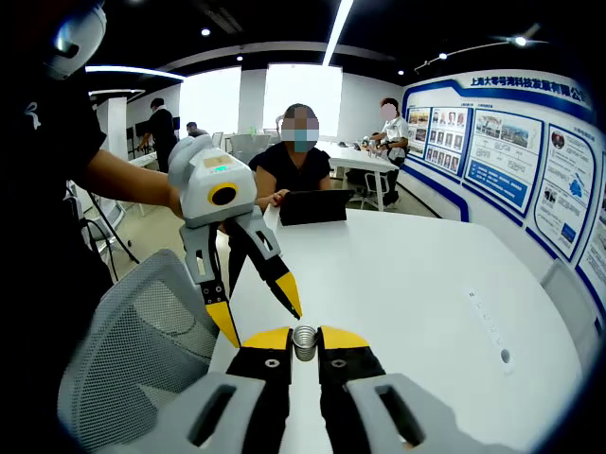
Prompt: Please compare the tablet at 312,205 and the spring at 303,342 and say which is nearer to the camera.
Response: The spring.

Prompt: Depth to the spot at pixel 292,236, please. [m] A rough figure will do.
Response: ~0.58 m.

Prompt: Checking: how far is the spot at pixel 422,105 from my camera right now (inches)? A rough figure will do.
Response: ~111 in.

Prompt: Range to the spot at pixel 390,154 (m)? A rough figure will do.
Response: ~2.28 m.

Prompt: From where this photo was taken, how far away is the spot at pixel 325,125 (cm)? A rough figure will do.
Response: ~402 cm.

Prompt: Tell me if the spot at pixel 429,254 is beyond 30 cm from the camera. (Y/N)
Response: Y.

